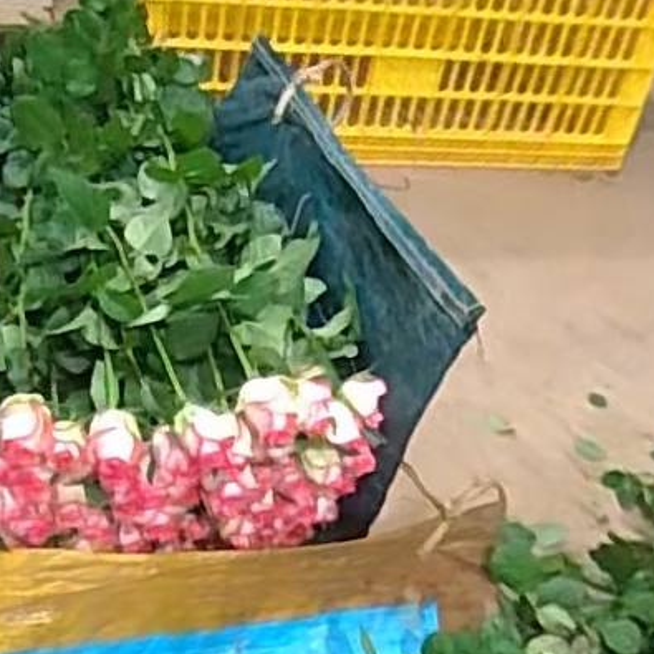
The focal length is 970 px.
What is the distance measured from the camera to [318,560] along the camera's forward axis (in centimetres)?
89.4

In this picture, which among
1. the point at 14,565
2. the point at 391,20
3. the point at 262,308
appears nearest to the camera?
the point at 14,565

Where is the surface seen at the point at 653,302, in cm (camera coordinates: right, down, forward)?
(51.6, -3.6, 165.0)

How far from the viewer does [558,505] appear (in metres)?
1.261

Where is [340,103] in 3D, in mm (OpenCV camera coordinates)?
(21, -440, 1983)

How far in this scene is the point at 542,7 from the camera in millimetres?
1992

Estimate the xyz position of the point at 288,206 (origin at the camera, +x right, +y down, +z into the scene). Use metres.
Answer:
(-0.043, -0.129, 1.062)

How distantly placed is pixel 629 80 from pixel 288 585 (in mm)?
1578

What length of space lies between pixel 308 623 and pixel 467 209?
126.2 cm

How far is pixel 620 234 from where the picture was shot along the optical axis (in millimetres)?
2071

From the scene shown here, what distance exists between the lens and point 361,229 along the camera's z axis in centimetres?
95.3

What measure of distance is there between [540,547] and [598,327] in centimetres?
50.6

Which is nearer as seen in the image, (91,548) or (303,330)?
(91,548)

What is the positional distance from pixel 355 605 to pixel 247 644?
0.116 metres

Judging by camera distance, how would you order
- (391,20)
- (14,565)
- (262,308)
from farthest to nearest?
(391,20), (262,308), (14,565)

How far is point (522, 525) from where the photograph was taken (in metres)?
1.177

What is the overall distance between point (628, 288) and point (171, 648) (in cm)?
106.9

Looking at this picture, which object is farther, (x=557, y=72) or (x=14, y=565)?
(x=557, y=72)

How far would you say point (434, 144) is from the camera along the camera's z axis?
2070mm

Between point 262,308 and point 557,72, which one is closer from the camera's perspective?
point 262,308

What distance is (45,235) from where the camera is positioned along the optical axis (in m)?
0.926

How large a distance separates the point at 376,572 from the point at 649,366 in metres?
0.756

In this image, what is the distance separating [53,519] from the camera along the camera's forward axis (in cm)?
76.7
